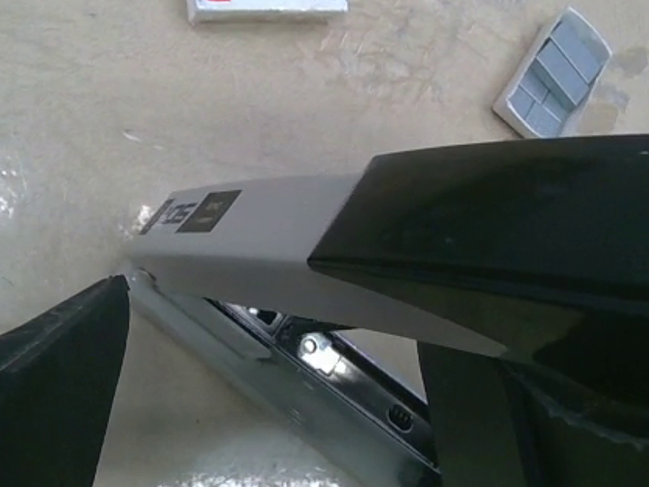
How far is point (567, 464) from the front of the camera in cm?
7.2

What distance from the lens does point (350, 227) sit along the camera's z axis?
0.11 m

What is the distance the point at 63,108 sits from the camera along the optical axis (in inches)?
7.36

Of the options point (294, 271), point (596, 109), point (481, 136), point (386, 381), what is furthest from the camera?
point (596, 109)

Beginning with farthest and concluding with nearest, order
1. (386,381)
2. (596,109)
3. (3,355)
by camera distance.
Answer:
(596,109) > (386,381) > (3,355)

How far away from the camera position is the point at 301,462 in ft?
0.67

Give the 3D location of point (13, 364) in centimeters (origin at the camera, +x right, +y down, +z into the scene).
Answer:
(-4.7, 1.8, 9.2)

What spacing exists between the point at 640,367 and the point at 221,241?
3.58 inches

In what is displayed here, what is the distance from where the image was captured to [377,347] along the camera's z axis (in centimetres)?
21.8

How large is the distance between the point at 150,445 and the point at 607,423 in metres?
0.15

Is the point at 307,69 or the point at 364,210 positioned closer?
the point at 364,210

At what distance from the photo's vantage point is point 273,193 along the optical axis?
0.14 meters

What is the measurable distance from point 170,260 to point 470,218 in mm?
91

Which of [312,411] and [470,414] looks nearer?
[470,414]

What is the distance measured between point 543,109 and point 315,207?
0.16 metres

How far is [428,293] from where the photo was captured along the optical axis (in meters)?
0.09

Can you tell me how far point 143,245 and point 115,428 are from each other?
5.8 cm

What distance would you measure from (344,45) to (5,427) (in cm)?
18.0

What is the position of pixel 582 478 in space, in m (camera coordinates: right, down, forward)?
(0.028, 0.025, 0.068)

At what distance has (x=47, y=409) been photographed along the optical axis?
0.10 metres

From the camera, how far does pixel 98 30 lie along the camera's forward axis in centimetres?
19.3

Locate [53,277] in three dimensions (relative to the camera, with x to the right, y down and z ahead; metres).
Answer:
(-0.082, 0.010, 0.182)
